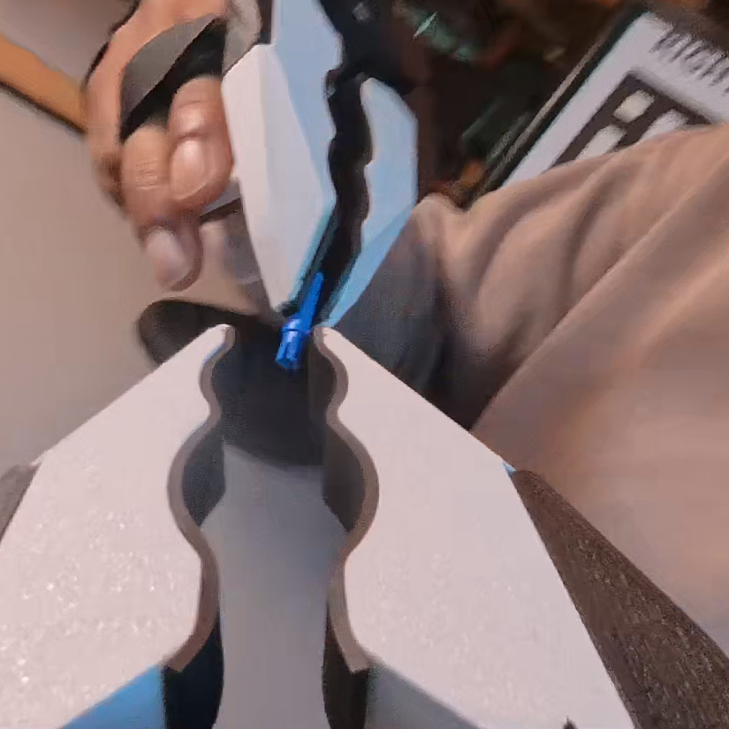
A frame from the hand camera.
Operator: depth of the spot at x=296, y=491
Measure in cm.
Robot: About 35.8 cm
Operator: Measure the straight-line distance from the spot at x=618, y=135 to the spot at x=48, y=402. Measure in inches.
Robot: About 25.9 in
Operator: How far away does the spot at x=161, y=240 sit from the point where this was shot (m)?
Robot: About 0.183 m
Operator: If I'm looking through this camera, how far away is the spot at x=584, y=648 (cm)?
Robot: About 7.4 cm
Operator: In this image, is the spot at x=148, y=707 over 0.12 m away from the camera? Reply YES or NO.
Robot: NO
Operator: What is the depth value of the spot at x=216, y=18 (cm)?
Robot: About 19.2 cm
